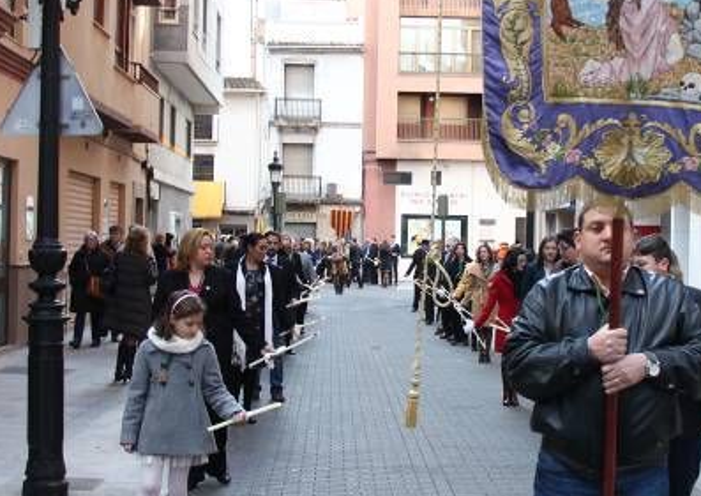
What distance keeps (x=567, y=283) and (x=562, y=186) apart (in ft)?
4.59

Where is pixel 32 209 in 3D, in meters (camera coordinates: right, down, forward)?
(-4.82, -0.59, 19.83)

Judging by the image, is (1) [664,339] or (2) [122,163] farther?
(2) [122,163]

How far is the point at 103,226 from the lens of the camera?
25.4 m

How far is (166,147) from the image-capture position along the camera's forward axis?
113ft

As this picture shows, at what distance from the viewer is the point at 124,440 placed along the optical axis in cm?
692

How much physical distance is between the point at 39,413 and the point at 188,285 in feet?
4.75

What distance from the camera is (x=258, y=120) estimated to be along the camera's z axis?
2287 inches

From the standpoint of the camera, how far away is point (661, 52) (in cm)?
565

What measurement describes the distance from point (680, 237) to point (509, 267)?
7550 millimetres

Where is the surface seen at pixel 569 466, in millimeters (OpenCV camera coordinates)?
(740, 741, 4266)

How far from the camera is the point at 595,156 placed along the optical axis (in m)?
5.66

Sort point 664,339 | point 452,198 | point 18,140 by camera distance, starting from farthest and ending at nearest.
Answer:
point 452,198, point 18,140, point 664,339

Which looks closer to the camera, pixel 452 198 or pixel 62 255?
pixel 62 255

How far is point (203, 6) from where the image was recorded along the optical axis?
3454 centimetres

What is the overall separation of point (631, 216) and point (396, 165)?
48.3 m

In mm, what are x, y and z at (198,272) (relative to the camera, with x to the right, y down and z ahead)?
(-1094, 180, 9337)

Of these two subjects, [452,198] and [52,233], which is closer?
[52,233]

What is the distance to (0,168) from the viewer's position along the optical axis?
18356 millimetres

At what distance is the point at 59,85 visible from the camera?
8.74 metres

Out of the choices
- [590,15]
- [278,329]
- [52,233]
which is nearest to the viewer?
[590,15]

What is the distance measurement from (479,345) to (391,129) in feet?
109

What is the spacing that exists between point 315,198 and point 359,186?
2.15m
